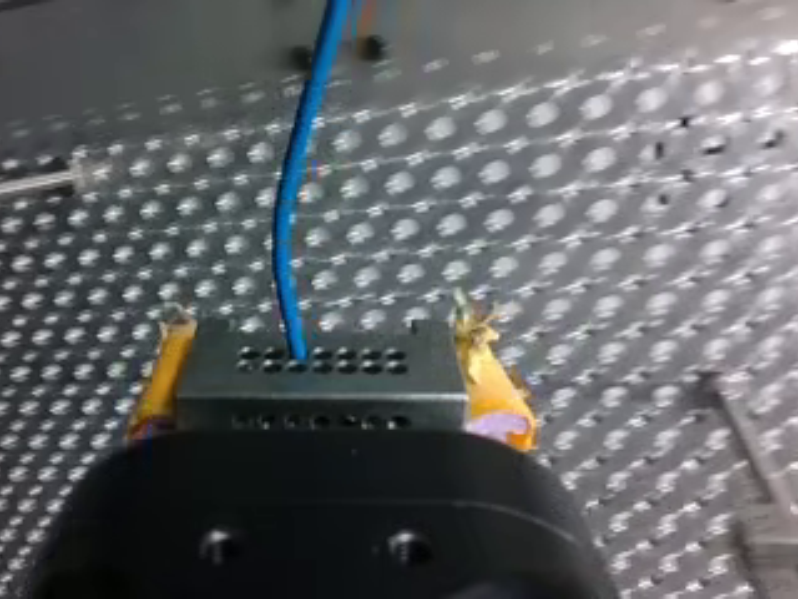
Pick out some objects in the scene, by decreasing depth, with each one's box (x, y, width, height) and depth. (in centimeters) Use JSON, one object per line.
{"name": "small black screw", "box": [359, 35, 30, 27], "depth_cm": 30.9}
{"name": "small black screw", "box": [200, 529, 42, 38], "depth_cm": 7.7}
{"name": "small black screw", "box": [387, 532, 47, 35], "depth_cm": 7.7}

